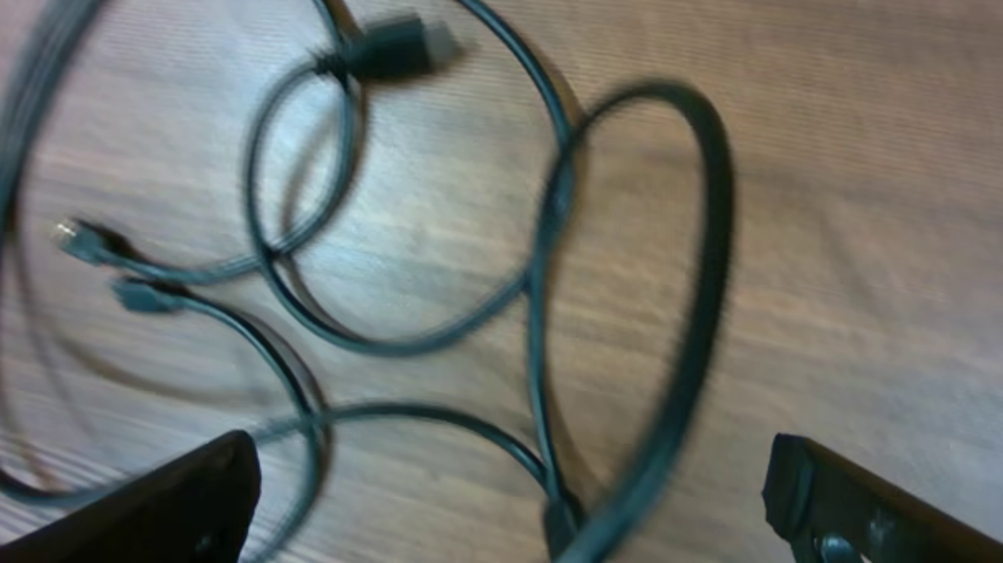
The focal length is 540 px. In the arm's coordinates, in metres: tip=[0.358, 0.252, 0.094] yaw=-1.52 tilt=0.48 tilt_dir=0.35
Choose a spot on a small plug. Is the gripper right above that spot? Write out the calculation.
Small plug: pixel (146, 297)
Where the gripper would land: (565, 366)
Gap right in the picture: about -0.172 m
Gap up in the picture: about 0.023 m
Picture right, in the arm's axes = (cos(yaw), sin(yaw)) = (cos(-1.52), sin(-1.52)) = (0.051, -0.999)
Picture up, in the arm's axes = (-sin(yaw), cos(yaw)) = (0.999, 0.051)
Move = gap right * picture right + gap up * picture up = -0.172 * (0.051, -0.999) + 0.023 * (0.999, 0.051) = (0.014, 0.173) m
Goal = tip + move = (0.358, 0.252) + (0.014, 0.173) = (0.372, 0.425) m
Length of the move = sqrt(0.014^2 + 0.173^2) = 0.174 m
Lined up (within 0.02 m)? 0.174 >= 0.02, so no
